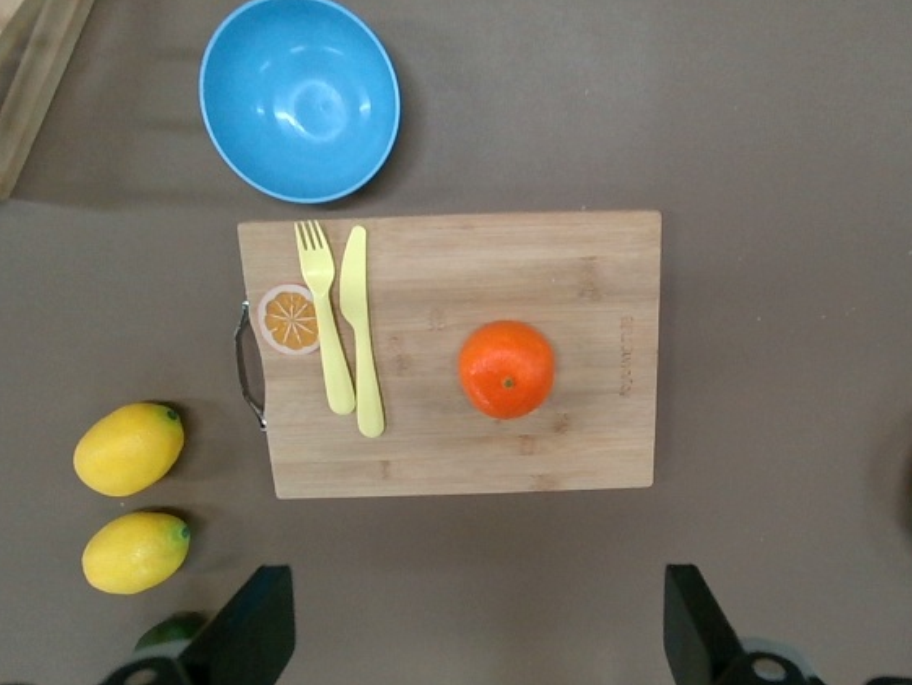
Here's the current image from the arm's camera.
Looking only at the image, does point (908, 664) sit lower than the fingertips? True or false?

true

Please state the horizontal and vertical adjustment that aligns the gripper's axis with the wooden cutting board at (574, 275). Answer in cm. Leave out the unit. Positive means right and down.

(5.3, -8.3)

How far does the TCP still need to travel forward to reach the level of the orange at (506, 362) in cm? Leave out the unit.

30.3

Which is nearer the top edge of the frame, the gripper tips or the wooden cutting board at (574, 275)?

the wooden cutting board at (574, 275)

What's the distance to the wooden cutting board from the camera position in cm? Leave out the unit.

50.3

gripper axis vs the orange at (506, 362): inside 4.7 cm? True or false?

true

